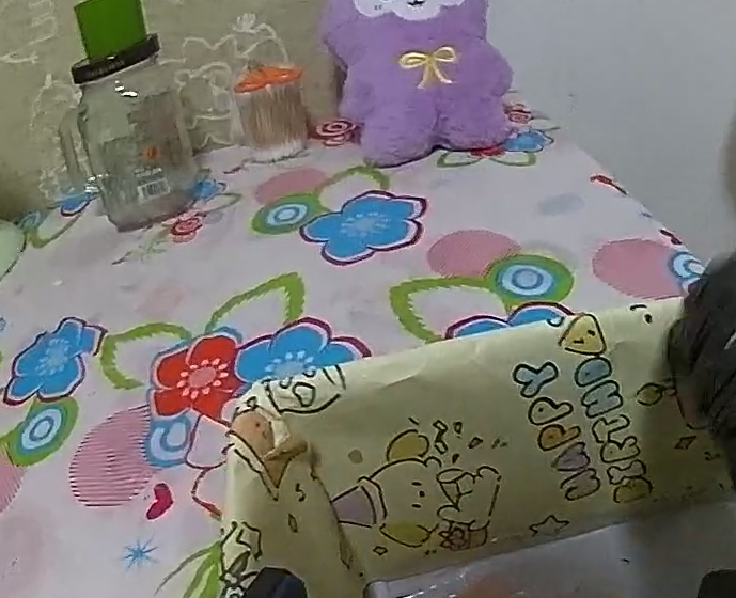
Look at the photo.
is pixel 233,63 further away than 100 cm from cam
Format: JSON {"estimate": false}
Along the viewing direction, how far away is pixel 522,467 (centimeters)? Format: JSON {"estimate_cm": 17.7}
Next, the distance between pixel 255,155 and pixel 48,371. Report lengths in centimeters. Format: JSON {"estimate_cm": 27.4}
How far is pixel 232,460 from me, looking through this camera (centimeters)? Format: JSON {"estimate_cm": 14.3}
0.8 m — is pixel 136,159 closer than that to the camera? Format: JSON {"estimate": true}
